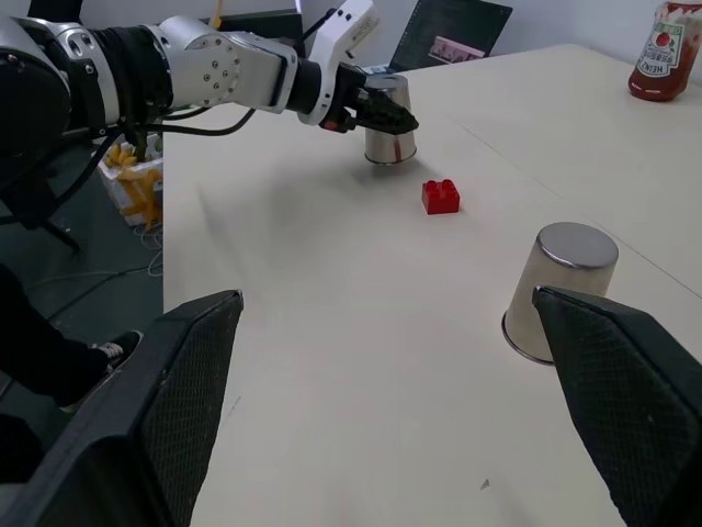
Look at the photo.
* **the upturned steel cup near (386, 149) distance to camera (millimeters):** 465
